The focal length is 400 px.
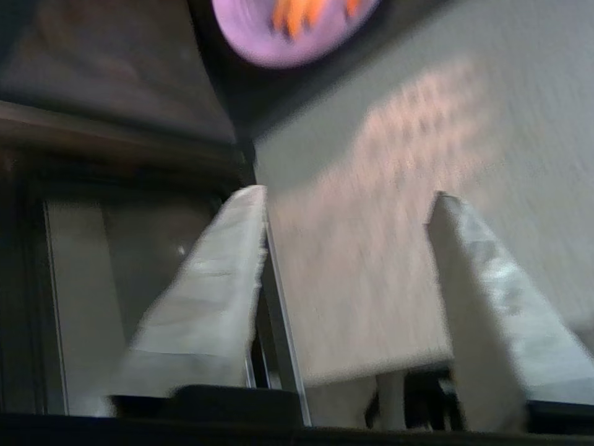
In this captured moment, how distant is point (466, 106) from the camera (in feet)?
1.030

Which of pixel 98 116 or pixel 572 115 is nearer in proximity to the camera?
pixel 572 115

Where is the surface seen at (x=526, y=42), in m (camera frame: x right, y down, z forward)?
(0.170, -0.133, 0.287)

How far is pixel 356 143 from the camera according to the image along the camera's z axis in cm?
37.4

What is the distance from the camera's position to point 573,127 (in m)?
0.269

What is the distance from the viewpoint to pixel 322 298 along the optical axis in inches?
15.47

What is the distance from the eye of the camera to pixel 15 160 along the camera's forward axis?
0.291 m

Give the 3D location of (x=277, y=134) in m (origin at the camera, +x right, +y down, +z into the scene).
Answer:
(-0.021, -0.095, 0.432)

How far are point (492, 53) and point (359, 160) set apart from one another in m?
0.137

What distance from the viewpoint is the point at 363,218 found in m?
0.368

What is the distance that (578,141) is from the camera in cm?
26.7

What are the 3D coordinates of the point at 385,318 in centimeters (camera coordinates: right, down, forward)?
(7.9, 8.4, 35.2)

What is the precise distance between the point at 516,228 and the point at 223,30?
308mm

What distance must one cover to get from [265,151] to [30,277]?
0.250m

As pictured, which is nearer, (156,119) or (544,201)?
(544,201)

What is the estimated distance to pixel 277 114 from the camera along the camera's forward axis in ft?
1.353

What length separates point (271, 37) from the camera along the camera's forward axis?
35.6 cm

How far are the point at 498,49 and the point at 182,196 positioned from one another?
0.985 ft

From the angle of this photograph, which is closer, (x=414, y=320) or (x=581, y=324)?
(x=581, y=324)

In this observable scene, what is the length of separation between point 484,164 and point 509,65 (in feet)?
0.248

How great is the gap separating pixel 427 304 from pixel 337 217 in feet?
0.380
